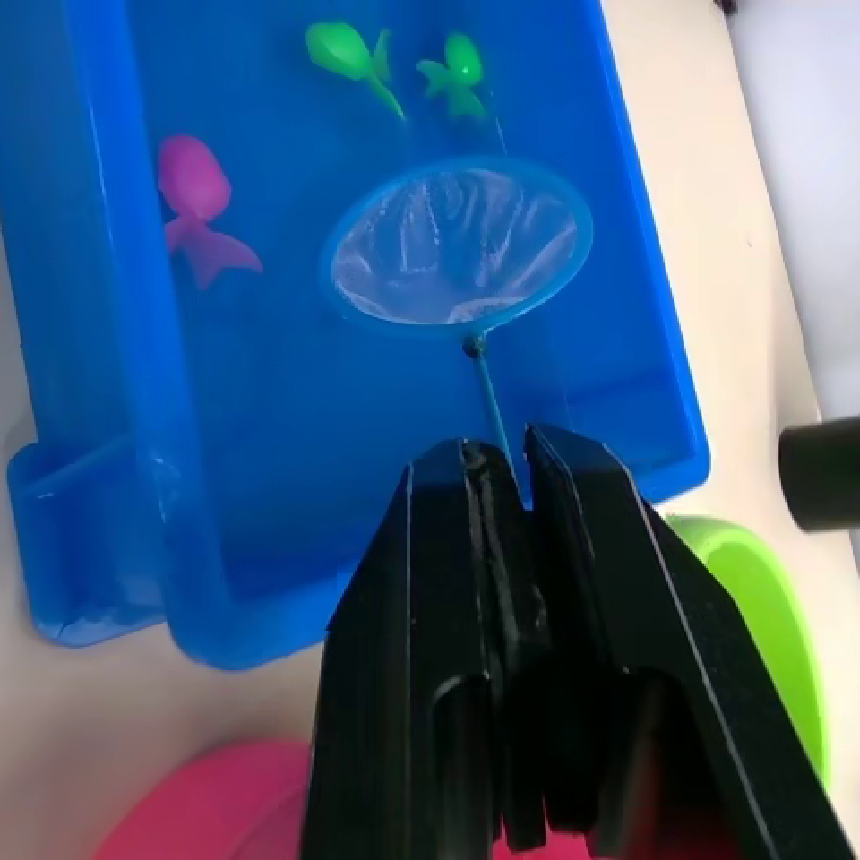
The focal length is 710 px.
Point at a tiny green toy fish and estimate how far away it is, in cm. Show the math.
Position in the image: (461, 72)
Edges: (448, 36), (451, 115)
Size in pixels = √((451 - 448)² + (115 - 36)²) = 79 px
True size ≈ 3.0 cm
Depth = focal length · true size / size in pixels = 710 · 3.0 / 79 = 27.0 cm
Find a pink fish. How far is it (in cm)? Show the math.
Position in the image: (194, 187)
Edges: (168, 138), (220, 269)
Size in pixels = √((220 - 168)² + (269 - 138)²) = 141 px
True size ≈ 3.6 cm
Depth = focal length · true size / size in pixels = 710 · 3.6 / 141 = 18.1 cm
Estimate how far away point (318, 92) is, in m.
0.225
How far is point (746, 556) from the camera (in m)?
0.215
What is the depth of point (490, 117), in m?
0.258
